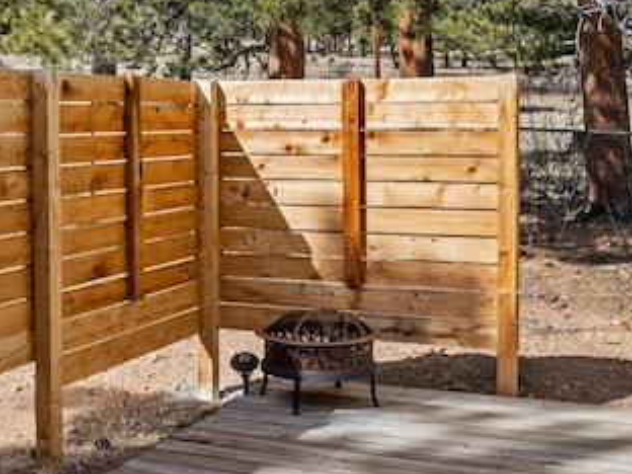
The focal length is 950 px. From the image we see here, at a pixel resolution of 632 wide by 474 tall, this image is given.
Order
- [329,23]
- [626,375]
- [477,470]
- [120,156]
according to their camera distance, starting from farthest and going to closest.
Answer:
[329,23] → [626,375] → [120,156] → [477,470]

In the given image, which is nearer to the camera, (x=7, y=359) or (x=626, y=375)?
(x=7, y=359)

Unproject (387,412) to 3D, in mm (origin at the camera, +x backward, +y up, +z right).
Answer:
(-4592, -821, 337)

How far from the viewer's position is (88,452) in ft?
14.2

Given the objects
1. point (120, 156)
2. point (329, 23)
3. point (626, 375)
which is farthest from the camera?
point (329, 23)

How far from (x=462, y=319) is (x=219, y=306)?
1.34m

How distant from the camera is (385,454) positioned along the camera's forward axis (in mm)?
4012

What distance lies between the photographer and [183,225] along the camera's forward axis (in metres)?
5.09

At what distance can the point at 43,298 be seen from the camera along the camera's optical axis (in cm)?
396

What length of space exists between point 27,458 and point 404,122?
244 centimetres

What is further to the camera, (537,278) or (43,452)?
(537,278)

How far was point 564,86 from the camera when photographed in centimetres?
1682

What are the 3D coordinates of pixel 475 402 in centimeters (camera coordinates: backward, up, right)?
(-478, -80, 78)

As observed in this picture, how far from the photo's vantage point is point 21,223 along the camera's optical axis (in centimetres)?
389

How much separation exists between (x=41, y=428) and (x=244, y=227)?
68.0 inches

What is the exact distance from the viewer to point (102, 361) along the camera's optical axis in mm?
4387

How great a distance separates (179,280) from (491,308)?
163 cm

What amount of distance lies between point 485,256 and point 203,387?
1662 millimetres

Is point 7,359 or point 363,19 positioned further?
point 363,19

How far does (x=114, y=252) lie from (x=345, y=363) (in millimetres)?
1207

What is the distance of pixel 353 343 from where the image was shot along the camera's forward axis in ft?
14.7

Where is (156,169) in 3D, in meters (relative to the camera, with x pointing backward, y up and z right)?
(-4.81, 0.35, -0.81)

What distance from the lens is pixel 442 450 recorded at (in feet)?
13.3
